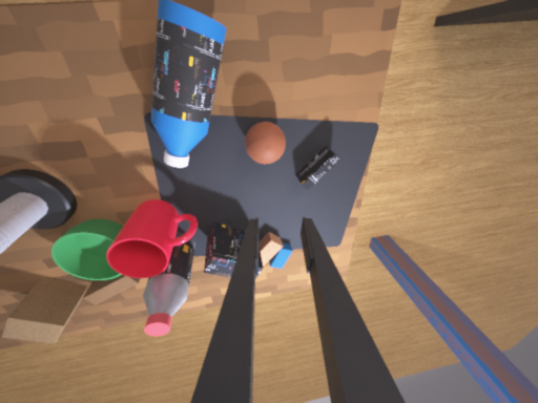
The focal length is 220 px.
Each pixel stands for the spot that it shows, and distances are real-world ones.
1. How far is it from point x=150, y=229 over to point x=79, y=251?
18.6 centimeters.
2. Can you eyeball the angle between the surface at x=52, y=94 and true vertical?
90 degrees.
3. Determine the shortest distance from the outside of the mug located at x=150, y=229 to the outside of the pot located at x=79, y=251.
1.5 centimeters.
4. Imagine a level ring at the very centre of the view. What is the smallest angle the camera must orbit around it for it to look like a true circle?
33 degrees.
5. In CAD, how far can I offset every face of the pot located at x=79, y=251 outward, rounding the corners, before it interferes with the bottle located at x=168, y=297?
3.7 centimeters.
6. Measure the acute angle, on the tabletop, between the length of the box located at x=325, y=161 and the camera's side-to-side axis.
45 degrees.
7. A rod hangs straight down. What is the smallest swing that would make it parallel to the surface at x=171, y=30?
64 degrees.
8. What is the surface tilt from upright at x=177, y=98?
85 degrees.
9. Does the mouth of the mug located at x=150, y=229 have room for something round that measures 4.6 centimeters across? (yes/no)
Yes.
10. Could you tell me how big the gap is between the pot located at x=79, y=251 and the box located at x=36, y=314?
7.8 centimeters.
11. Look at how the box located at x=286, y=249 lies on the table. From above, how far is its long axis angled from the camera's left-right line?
67 degrees.
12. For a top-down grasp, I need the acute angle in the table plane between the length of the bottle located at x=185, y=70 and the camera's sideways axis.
72 degrees.
